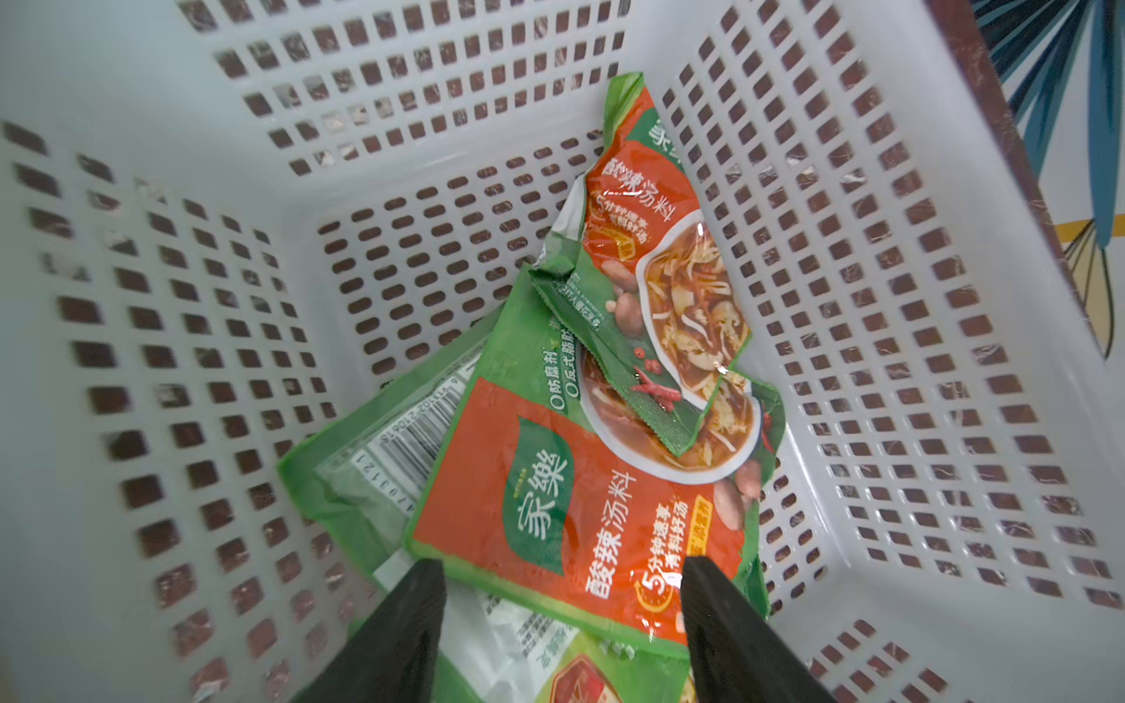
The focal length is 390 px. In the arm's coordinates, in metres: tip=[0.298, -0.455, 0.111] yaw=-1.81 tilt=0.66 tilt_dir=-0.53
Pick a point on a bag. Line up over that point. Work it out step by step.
Bag: pixel (564, 514)
Where the gripper would land: (533, 522)
Offset right in the image ~ 0.012 m
Offset up in the image ~ 0.001 m
Image right, in the arm's axes = (cos(yaw), sin(yaw)) = (cos(-1.81), sin(-1.81)) = (-0.237, -0.972)
Image up, in the arm's axes = (-sin(yaw), cos(yaw)) = (0.972, -0.237)
Move = offset right * image right + offset up * image up = 0.012 * (-0.237, -0.972) + 0.001 * (0.972, -0.237) = (-0.002, -0.012) m
Target = tip + move = (0.298, -0.455) + (-0.002, -0.012) = (0.296, -0.467) m
Distance to move = sqrt((-0.002)**2 + (-0.012)**2) = 0.012 m
Already lined up (within 0.02 m)? 0.012 < 0.02, so yes
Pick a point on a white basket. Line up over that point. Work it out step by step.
White basket: pixel (943, 550)
Where the gripper would land: (533, 522)
Offset right in the image ~ 0.177 m
Offset up in the image ~ -0.020 m
Image right, in the arm's axes = (cos(yaw), sin(yaw)) = (cos(-1.81), sin(-1.81)) = (-0.237, -0.972)
Image up, in the arm's axes = (-sin(yaw), cos(yaw)) = (0.972, -0.237)
Move = offset right * image right + offset up * image up = 0.177 * (-0.237, -0.972) + (-0.020) * (0.972, -0.237) = (-0.061, -0.167) m
Target = tip + move = (0.298, -0.455) + (-0.061, -0.167) = (0.237, -0.622) m
Distance to move = sqrt((-0.061)**2 + (-0.167)**2) = 0.178 m
Already lined up (within 0.02 m)? 0.178 >= 0.02, so no
